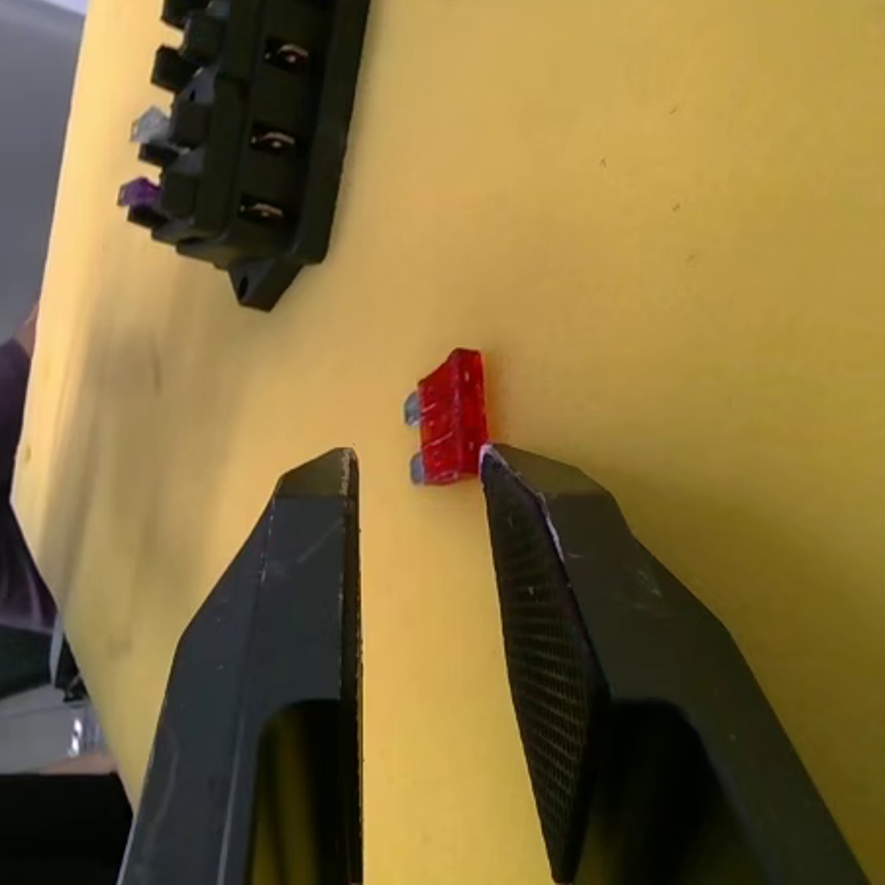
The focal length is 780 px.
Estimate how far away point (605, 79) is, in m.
0.10
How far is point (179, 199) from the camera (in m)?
0.16
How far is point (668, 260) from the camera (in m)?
0.09
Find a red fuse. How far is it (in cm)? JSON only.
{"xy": [452, 416], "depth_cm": 11.2}
